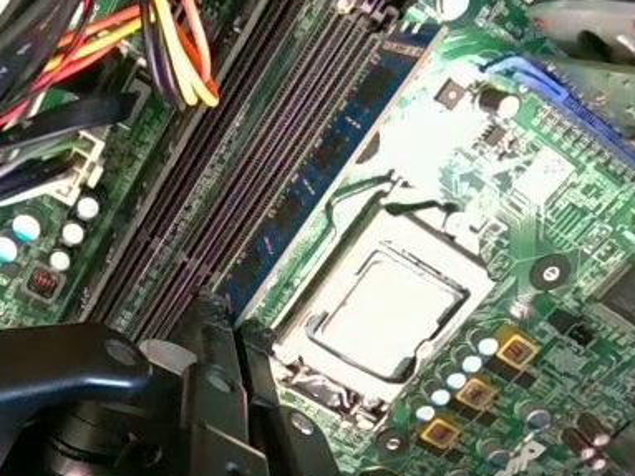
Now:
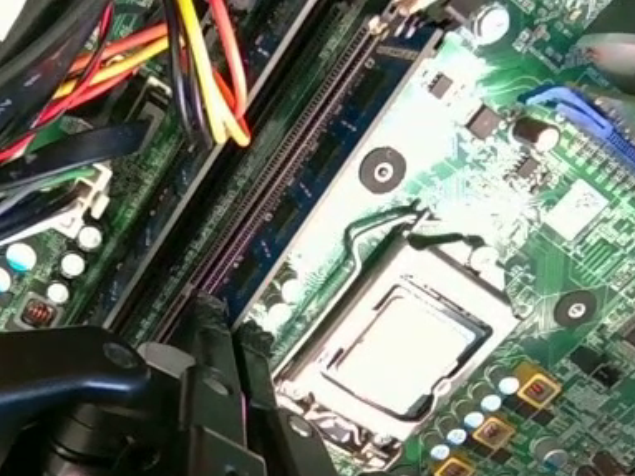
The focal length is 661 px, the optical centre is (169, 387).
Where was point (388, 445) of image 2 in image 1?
[376, 407]
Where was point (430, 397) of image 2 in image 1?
[413, 359]
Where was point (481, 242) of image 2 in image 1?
[455, 209]
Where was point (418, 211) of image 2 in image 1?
[393, 179]
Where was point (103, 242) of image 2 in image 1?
[101, 213]
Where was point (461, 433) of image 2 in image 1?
[445, 394]
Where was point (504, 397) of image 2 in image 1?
[485, 358]
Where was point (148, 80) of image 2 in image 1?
[137, 61]
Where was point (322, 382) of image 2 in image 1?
[310, 345]
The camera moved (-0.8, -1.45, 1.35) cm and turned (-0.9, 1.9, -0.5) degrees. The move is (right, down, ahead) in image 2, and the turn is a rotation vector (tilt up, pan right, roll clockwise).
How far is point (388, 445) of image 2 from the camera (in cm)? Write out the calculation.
Match in image 1: (376, 407)
Lens distortion: small
Without the rotation = (376, 407) rotated by (0.9, -1.9, 0.5) degrees = (352, 398)
Parallax in y = 398 - 445 = -47 px
Pixels from centre = 398 - 387 = 11 px
Depth = (focal length * move down - pixels from centre * move ahead) / parallax = (661 * (-1.45) - 11 * 1.35) / (-47) = (-958.45 - 14.85) / (-47) = -973.3 / (-47) = 20.7 cm
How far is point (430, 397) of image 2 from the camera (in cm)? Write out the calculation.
Match in image 1: (413, 359)
Lens distortion: small
Without the rotation = (413, 359) rotated by (0.9, -1.9, 0.5) degrees = (389, 351)
Parallax in y = 351 - 397 = -46 px
Pixels from centre = 351 - 387 = -36 px
Depth = (focal length * move down - pixels from centre * move ahead) / parallax = (661 * (-1.45) - (-36) * 1.35) / (-46) = (-958.45 - (-48.6)) / (-46) = -909.85 / (-46) = 19.8 cm
